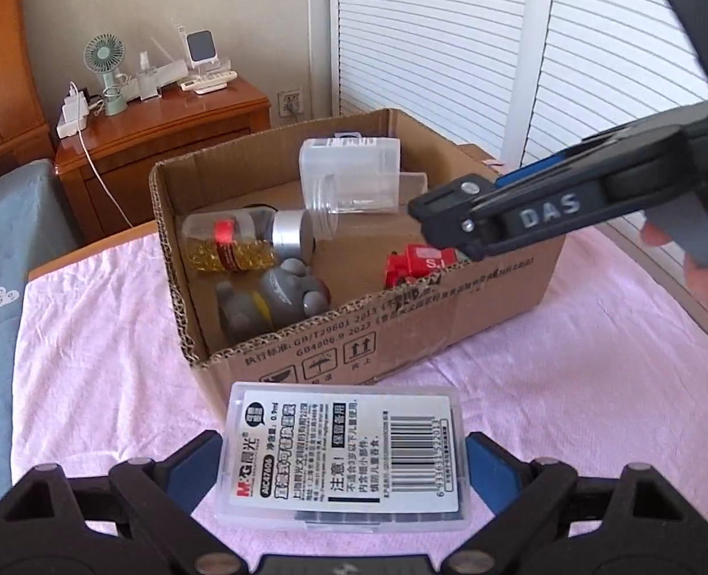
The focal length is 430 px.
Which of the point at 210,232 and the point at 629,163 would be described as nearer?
the point at 629,163

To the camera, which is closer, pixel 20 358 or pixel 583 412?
pixel 583 412

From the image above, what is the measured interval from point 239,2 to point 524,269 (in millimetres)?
1184

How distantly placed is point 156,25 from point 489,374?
1199 mm

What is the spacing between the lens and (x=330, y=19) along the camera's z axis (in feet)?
3.73

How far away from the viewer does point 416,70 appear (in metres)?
0.91

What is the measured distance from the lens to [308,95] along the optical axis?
131.5cm

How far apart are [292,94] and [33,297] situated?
45.28 inches

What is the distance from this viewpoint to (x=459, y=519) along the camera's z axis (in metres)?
0.12

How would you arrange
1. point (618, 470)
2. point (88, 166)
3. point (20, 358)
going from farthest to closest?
point (88, 166), point (20, 358), point (618, 470)

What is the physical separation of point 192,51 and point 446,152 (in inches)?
31.79

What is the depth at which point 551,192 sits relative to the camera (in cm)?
12.4

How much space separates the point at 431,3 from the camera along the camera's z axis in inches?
30.09

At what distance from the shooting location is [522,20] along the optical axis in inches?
22.04

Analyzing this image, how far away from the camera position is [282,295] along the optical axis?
252 mm

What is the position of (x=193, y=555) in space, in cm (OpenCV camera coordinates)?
(-2.6, 4.2, 5.6)

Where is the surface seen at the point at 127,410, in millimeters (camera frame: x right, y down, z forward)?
(-152, 79, 252)
